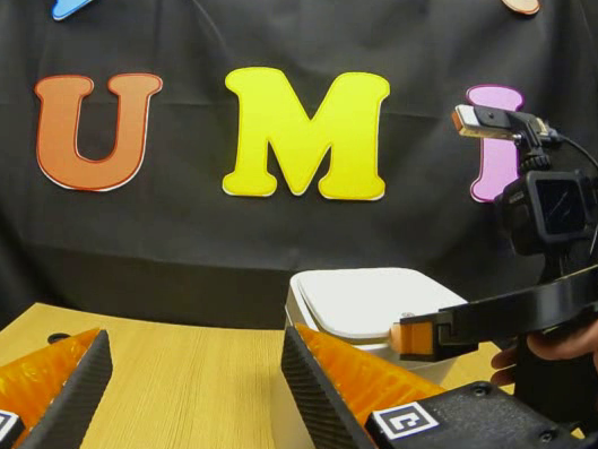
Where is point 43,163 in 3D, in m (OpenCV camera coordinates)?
(-0.519, -0.135, 0.596)

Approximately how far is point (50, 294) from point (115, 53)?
2.099 ft

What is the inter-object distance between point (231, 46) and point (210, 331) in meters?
0.640

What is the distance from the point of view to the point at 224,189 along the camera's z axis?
67.6 cm

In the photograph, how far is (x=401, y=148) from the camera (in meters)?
0.712

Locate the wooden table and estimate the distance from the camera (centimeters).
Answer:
(185, 448), 37.4 centimeters

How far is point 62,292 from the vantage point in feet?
2.239

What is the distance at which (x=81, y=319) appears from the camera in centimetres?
62.2

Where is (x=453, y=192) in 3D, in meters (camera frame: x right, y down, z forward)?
(0.343, -0.067, 0.740)

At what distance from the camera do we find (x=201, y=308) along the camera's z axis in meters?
0.740

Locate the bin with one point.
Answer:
(361, 303)

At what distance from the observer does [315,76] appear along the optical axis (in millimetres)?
644

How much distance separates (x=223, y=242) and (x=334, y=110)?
366mm

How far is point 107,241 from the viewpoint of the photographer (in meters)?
0.667

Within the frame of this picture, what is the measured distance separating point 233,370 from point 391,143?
0.565 m

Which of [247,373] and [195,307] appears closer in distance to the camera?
[247,373]

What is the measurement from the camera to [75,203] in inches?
24.86
